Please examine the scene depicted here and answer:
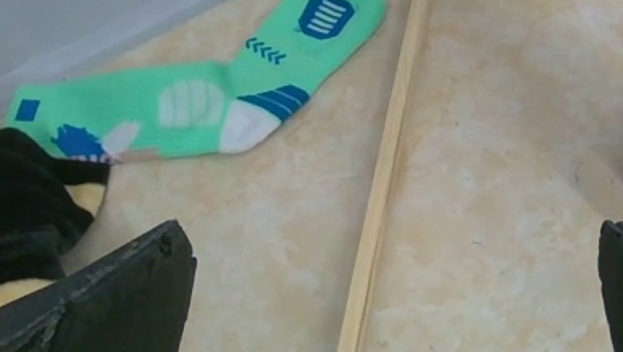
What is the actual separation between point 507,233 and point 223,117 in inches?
10.05

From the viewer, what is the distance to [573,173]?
547 mm

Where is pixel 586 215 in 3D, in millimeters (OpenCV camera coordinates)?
(216, 31, 528)

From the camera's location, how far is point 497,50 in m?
0.616

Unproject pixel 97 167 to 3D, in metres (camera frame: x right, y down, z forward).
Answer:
(-0.176, -0.008, 0.606)

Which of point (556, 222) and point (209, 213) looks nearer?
point (556, 222)

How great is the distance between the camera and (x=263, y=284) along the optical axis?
1.778 ft

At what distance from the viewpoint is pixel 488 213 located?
1.776ft

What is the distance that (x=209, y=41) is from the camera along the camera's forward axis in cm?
66.8

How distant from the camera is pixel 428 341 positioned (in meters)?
0.501

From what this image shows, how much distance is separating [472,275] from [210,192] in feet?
0.729

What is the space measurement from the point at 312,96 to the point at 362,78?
48 millimetres

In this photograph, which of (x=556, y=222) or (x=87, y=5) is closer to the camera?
(x=556, y=222)

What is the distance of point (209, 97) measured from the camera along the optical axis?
0.607 metres

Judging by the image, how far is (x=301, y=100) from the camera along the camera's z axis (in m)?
0.608

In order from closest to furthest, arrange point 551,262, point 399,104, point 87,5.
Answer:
point 551,262
point 399,104
point 87,5

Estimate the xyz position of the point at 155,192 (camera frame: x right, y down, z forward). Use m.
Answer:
(-0.126, 0.013, 0.594)

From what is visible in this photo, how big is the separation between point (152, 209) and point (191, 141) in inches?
2.51

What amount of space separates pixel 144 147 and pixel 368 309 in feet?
0.772

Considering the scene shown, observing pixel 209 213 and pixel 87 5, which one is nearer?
pixel 209 213

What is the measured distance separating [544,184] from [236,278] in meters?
0.254

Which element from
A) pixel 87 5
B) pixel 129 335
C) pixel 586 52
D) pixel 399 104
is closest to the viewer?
pixel 129 335

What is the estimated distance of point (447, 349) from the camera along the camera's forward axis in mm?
496
